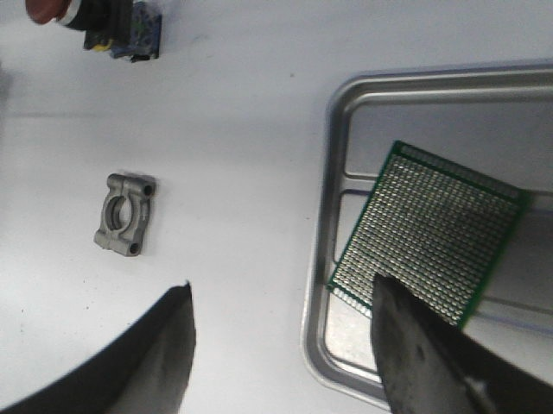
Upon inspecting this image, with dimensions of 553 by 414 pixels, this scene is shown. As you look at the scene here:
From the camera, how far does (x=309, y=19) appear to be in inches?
9.26

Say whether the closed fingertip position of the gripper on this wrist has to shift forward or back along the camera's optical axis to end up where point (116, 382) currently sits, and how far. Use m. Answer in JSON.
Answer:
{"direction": "back", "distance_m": 0.046}

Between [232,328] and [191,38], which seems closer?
[232,328]

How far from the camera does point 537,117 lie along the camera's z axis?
6.67 inches

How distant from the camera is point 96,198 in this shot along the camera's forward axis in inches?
12.89

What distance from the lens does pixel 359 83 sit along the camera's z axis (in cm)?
20.4

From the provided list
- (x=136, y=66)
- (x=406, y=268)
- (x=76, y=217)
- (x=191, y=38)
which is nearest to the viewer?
(x=406, y=268)

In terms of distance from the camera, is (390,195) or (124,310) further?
(124,310)

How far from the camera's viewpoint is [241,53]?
26.0cm

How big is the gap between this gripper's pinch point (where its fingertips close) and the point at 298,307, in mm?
110

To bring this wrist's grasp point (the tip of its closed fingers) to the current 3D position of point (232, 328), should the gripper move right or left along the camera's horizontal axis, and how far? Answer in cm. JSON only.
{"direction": "left", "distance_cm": 2.7}

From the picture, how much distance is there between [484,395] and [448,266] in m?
0.125

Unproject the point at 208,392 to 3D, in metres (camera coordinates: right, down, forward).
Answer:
(-0.038, 0.114, 0.250)

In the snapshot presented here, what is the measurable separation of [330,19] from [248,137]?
7.8 cm

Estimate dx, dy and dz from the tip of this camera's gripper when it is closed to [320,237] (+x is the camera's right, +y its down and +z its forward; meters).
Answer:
(0.020, -0.012, 0.094)

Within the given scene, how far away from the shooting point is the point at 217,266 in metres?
0.255

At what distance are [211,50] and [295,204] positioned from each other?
0.120 meters

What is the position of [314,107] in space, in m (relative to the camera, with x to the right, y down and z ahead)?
(0.022, -0.048, 0.228)

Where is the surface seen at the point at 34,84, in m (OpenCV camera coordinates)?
(-0.221, -0.103, 0.395)

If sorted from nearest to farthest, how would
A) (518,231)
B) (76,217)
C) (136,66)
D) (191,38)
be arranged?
(518,231) < (191,38) < (136,66) < (76,217)

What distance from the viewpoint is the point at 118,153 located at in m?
0.317

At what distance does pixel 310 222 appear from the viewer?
0.733ft

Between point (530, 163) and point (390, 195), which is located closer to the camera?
point (530, 163)

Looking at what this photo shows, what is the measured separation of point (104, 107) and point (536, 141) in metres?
0.290

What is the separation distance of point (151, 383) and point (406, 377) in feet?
0.170

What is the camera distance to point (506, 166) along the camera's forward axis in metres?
0.174

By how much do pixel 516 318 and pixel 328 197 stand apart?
0.094 meters
